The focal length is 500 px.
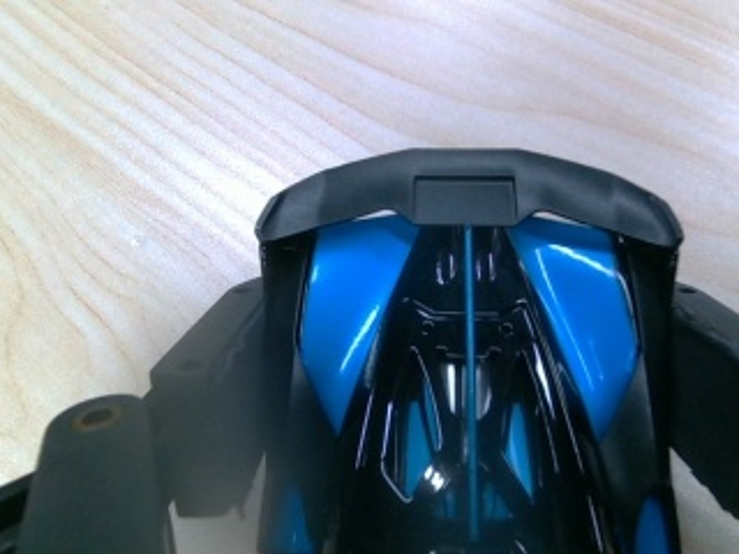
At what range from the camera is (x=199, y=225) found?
127mm

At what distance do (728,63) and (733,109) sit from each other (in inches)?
0.61

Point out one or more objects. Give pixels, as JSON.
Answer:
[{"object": "toy car", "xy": [467, 382]}]

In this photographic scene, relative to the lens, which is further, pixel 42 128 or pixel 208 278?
pixel 42 128

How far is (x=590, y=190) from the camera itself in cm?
6.9

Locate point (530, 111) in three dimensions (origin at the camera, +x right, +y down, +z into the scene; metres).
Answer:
(0.042, -0.043, 0.128)

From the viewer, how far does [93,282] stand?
0.125 meters

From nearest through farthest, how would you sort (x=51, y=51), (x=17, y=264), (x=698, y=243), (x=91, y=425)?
(x=91, y=425) → (x=698, y=243) → (x=17, y=264) → (x=51, y=51)

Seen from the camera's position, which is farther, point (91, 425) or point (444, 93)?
point (444, 93)

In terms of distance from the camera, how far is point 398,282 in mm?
74

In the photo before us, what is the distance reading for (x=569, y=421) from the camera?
6.8 cm

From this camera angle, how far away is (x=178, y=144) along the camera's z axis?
13.7 cm

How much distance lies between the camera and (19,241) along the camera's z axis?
132 millimetres

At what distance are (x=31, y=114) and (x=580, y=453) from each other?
0.535 ft

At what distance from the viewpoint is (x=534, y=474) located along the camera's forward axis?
0.227ft

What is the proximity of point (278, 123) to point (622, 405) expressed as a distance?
10.8cm

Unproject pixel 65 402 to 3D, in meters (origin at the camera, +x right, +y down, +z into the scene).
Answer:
(-0.066, 0.027, 0.114)
